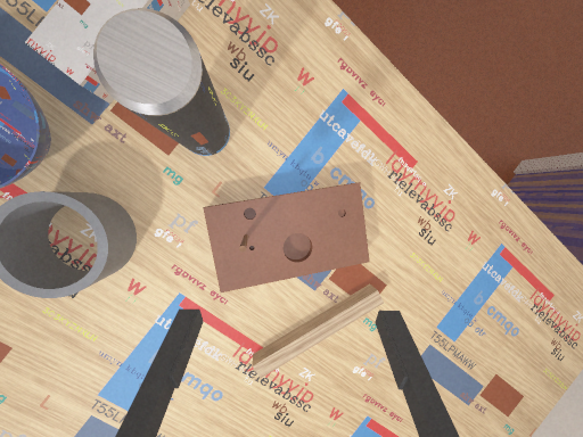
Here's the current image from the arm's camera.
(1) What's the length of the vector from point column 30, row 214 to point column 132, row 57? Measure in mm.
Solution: 198 mm
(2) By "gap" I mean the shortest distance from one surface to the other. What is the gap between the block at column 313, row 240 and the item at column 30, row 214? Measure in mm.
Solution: 80 mm
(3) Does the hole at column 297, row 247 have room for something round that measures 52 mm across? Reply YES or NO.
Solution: NO
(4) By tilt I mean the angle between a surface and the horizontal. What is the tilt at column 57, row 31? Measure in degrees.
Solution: 0 deg
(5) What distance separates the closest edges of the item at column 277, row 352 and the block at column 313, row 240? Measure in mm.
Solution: 40 mm
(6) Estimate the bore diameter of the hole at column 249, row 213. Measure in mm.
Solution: 13 mm
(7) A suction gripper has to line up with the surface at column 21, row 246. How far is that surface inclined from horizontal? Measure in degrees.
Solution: 90 deg
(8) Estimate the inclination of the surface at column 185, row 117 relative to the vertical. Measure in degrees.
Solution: 0 deg
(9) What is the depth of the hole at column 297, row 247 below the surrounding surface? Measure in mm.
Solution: 10 mm
